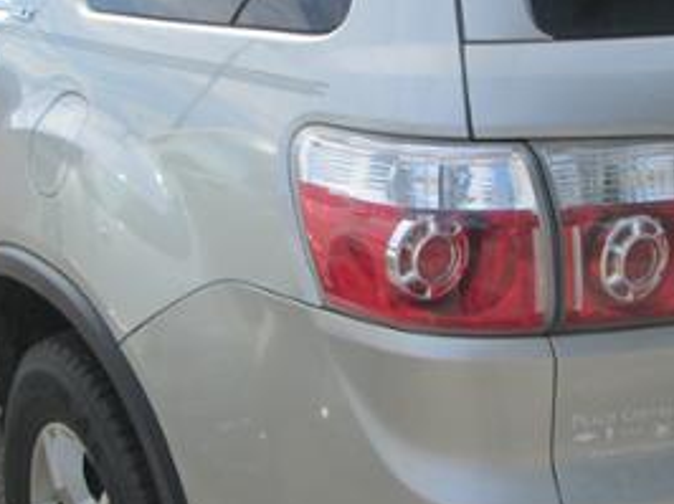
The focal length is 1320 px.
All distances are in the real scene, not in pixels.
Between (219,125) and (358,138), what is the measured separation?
298mm

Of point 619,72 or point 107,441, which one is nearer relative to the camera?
point 619,72

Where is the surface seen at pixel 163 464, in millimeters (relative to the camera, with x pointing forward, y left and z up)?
(2034, 263, -324)

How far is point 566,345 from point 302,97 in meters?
0.50

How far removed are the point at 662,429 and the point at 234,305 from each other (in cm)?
61

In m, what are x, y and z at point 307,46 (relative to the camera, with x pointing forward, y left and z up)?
(1.86, 0.04, 0.29)

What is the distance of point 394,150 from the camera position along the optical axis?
5.56ft

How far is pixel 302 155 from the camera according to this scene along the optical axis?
179 centimetres

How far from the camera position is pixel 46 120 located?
7.98 feet

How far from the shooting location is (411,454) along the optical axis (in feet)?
5.49

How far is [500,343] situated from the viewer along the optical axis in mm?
1646

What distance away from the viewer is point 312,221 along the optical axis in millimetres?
1758

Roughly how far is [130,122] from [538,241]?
2.66ft

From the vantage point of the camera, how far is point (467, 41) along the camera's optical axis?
1.69m

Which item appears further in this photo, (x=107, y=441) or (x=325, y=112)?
(x=107, y=441)

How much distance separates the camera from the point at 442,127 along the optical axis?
166cm

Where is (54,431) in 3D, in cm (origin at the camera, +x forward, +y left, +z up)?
(248, 52, -33)

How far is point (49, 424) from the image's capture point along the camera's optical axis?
8.10ft

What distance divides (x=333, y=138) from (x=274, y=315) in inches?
10.0

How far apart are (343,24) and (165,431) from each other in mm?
675
